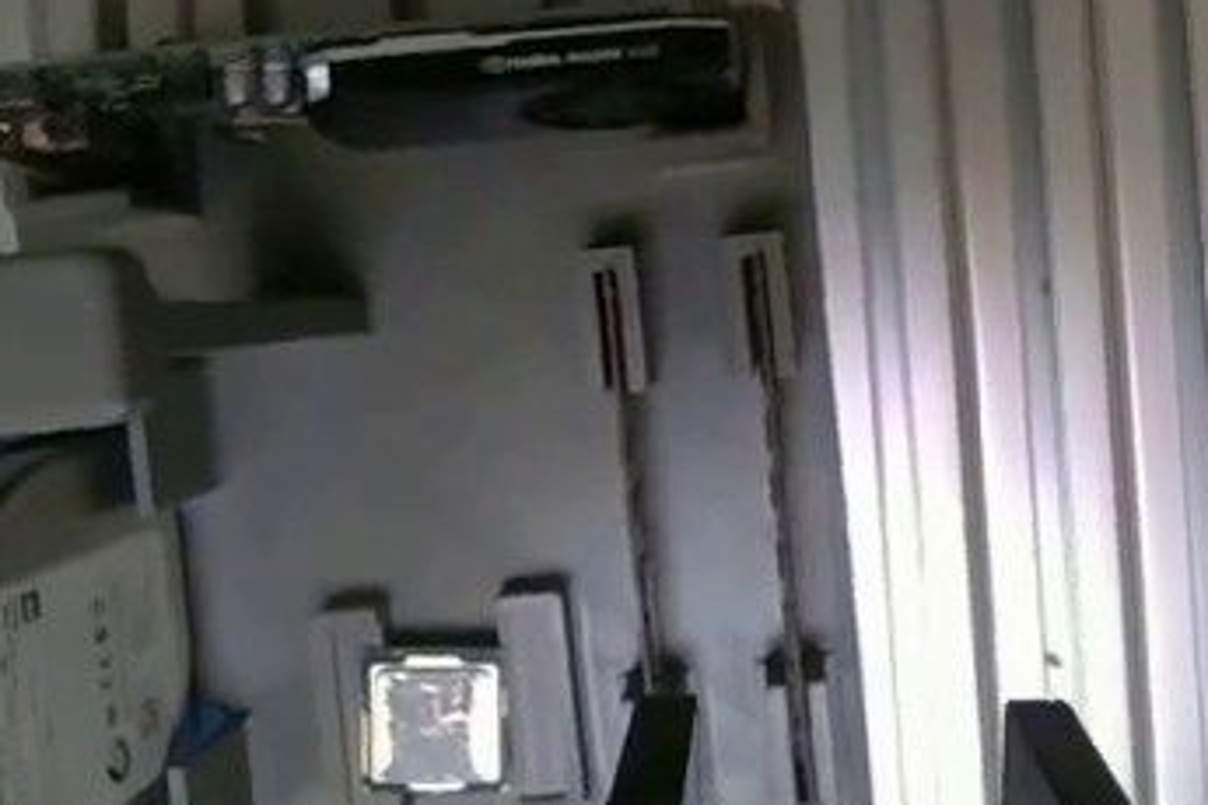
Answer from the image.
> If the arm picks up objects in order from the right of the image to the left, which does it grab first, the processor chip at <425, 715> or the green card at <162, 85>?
the processor chip
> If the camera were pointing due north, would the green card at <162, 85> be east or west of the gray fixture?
west
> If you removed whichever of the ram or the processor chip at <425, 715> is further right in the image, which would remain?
the processor chip
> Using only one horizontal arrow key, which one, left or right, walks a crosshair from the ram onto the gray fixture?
left
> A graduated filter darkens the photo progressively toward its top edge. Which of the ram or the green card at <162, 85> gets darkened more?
the green card
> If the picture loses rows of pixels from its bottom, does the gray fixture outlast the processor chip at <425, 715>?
yes
